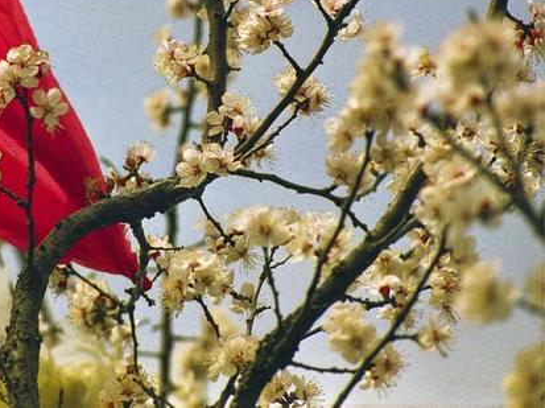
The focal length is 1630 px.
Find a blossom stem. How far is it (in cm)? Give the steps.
Pixel: (29, 177)
Edge pixels: (27, 91), (31, 264)
Apparent size = sqrt((31 - 27)^2 + (264 - 91)^2) = 173 px
Physical size: about 9.8 cm
Distance = focal length * physical size / apparent size = 1630 * 9.8 / 173 = 92.3 cm
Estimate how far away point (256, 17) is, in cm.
102.6
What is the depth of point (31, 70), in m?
0.940
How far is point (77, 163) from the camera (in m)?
1.009
